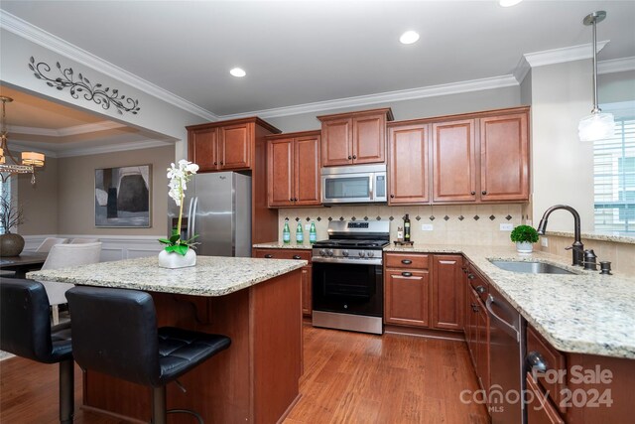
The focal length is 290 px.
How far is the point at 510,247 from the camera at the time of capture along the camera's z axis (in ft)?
9.87

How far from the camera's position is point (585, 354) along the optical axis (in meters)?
0.72

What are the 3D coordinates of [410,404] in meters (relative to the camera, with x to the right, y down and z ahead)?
(0.59, 1.23, 1.86)

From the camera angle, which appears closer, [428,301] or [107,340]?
[107,340]

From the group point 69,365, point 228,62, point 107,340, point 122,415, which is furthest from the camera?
point 228,62

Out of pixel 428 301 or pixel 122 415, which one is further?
pixel 428 301

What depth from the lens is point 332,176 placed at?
342cm

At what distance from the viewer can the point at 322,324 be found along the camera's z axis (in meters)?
3.16

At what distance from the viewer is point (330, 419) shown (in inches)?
68.0

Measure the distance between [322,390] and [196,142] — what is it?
3.20m

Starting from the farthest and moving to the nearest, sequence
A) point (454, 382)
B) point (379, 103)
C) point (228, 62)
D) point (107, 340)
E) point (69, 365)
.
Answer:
point (379, 103)
point (228, 62)
point (454, 382)
point (69, 365)
point (107, 340)

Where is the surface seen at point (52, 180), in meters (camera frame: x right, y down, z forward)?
(-5.24, -0.63, 5.75)

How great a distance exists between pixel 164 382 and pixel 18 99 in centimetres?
442

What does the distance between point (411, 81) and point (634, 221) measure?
95.9 inches

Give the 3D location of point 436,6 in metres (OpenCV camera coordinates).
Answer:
(0.85, -1.48, 2.09)

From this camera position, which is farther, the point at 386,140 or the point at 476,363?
the point at 386,140

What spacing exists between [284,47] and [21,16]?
1924mm

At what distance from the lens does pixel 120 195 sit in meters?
5.16

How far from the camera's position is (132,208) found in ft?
16.6

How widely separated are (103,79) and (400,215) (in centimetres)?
343

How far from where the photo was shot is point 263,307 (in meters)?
1.50

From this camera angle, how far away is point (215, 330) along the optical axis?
60.2 inches

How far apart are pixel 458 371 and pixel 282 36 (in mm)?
3032
